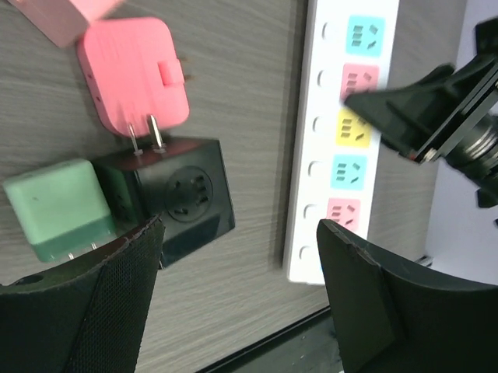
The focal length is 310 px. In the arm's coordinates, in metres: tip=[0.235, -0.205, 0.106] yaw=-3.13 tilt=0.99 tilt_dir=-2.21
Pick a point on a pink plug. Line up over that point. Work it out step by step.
Pink plug: pixel (63, 19)
Spot straight below the gripper: (201, 213)
Offset right in the picture ≈ -0.053 m
Offset up in the picture ≈ 0.102 m
Picture right, in the arm's axes = (cos(yaw), sin(yaw)) = (cos(-3.13), sin(-3.13)) = (-1.000, -0.012)
Picture up, in the arm's axes = (-sin(yaw), cos(yaw)) = (0.012, -1.000)
Move = offset right * picture right + offset up * picture up = -0.053 * (-1.000, -0.012) + 0.102 * (0.012, -1.000) = (0.054, -0.101) m
New position = tip + move = (0.235, -0.205) + (0.054, -0.101) = (0.289, -0.306) m
Length of the move = sqrt(0.054^2 + (-0.101)^2) = 0.115 m
Lined up before the move (within 0.02 m)? 0.115 >= 0.02, so no
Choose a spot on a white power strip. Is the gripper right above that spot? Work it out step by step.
White power strip: pixel (350, 35)
Spot straight below the gripper: (201, 213)
Offset right in the picture ≈ 0.176 m
Offset up in the picture ≈ 0.138 m
Picture right, in the arm's axes = (cos(yaw), sin(yaw)) = (cos(-3.13), sin(-3.13)) = (-1.000, -0.012)
Picture up, in the arm's axes = (-sin(yaw), cos(yaw)) = (0.012, -1.000)
Move = offset right * picture right + offset up * picture up = 0.176 * (-1.000, -0.012) + 0.138 * (0.012, -1.000) = (-0.174, -0.140) m
New position = tip + move = (0.235, -0.205) + (-0.174, -0.140) = (0.061, -0.345) m
Length of the move = sqrt((-0.174)^2 + (-0.140)^2) = 0.223 m
Lined up (within 0.02 m)? 0.223 >= 0.02, so no
